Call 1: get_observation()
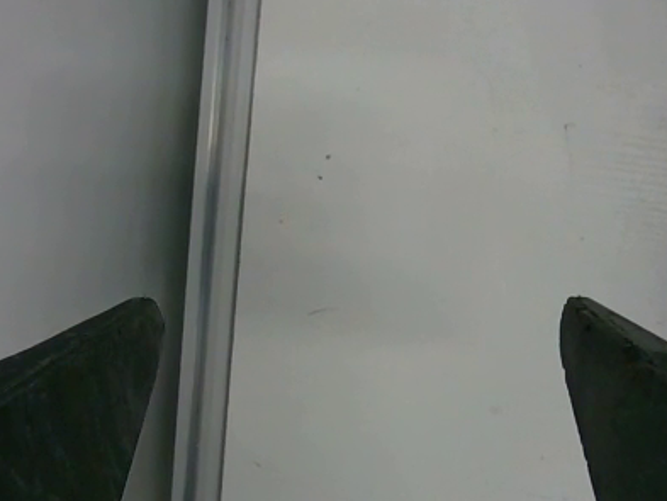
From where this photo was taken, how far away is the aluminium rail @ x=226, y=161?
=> I'd say 40.8 centimetres.
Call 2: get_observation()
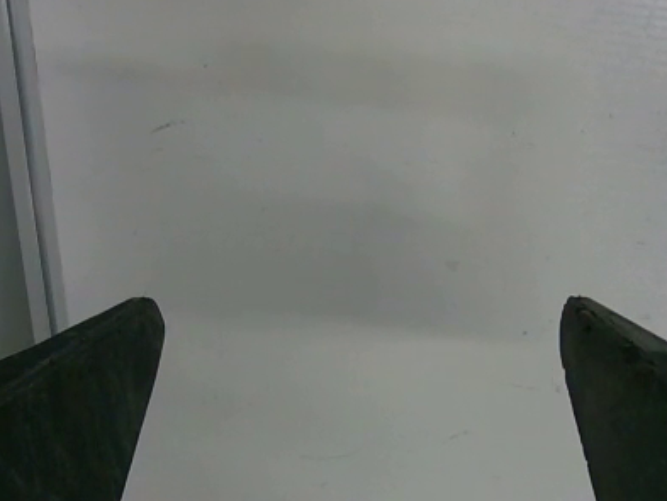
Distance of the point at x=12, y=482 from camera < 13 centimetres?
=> yes
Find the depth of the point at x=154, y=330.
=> 15.1 centimetres, roughly.
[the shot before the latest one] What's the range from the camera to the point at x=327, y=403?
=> Depth: 39.4 centimetres.
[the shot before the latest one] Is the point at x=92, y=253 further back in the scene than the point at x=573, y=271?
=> yes
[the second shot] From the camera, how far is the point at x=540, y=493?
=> 25.7 centimetres.
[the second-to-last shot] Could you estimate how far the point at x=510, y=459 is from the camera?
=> Roughly 36.4 centimetres.
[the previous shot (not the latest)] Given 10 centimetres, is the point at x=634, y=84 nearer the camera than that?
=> no
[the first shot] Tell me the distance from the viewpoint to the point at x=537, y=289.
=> The camera is 34.9 centimetres from the point at x=537, y=289.
